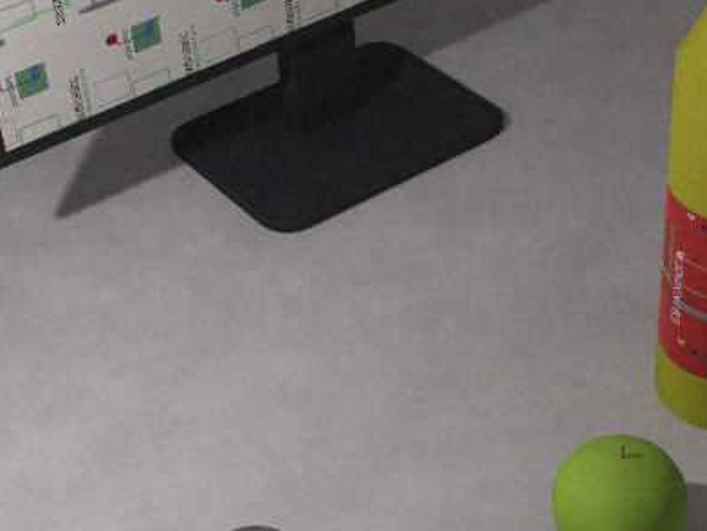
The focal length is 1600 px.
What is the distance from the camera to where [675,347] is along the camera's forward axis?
3.087 ft

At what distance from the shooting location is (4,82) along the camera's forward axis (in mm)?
1030

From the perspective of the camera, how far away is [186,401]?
1.011 metres

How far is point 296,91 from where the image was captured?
120.0cm

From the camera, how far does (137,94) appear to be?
1098 millimetres

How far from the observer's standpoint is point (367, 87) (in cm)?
127.0

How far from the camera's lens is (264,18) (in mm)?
1133
